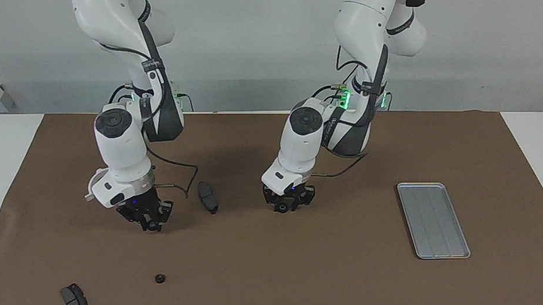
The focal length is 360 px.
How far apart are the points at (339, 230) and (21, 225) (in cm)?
86.1
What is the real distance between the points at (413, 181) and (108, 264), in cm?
89.0
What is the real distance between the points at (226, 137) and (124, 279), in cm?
53.3
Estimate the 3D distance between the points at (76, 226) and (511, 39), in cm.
206.5
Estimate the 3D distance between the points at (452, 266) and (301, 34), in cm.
123.4
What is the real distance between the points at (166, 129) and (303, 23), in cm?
114.6
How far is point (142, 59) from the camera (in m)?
0.765
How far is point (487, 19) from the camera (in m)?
1.681
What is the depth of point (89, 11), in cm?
71.0
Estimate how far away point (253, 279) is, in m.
0.897
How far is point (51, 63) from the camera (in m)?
1.760
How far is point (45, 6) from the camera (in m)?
1.535
